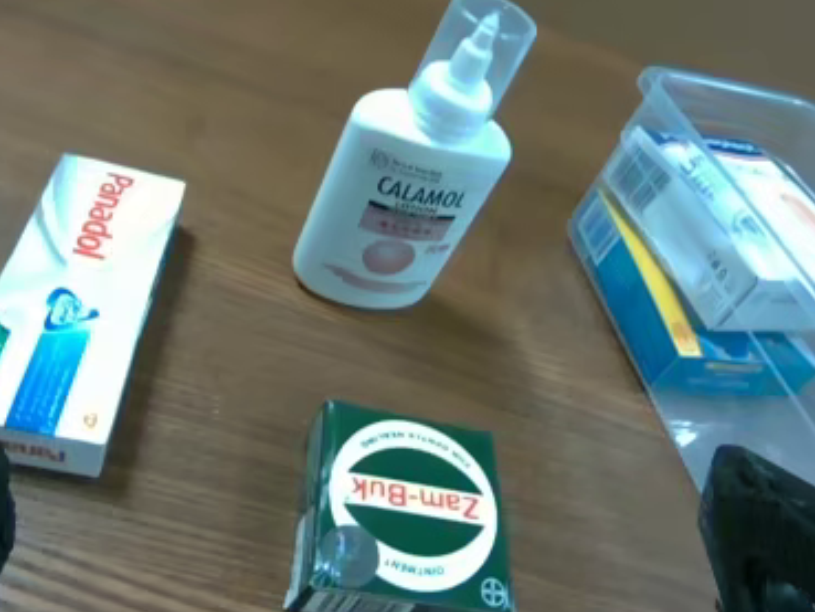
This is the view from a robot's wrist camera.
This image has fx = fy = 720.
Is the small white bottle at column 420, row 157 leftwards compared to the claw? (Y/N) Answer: N
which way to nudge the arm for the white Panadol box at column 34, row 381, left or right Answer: Left
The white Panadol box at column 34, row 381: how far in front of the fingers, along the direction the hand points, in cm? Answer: 10.3 cm
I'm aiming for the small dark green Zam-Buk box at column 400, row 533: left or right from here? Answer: Right
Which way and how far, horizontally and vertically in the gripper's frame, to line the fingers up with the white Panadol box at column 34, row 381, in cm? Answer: 9.8 cm to the left, 6.4 cm down
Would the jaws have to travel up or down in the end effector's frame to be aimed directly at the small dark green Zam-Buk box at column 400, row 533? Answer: Down
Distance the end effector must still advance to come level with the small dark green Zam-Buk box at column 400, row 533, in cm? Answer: 8.5 cm
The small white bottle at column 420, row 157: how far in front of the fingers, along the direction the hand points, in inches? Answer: 6.5 in
